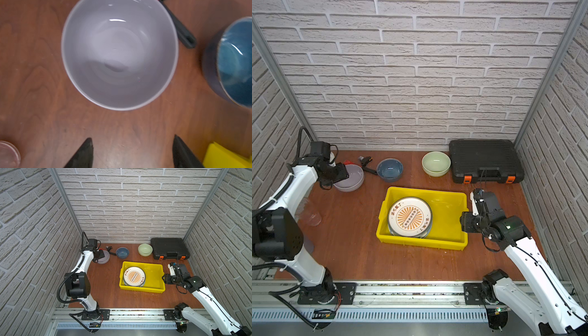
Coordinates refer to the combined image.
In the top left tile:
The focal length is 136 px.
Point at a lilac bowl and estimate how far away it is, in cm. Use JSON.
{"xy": [119, 47], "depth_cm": 24.3}
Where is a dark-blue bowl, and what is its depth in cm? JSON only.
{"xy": [247, 63], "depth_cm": 28.5}
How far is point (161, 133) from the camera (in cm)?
26.3
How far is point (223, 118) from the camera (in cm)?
29.4
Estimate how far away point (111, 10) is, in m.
0.210
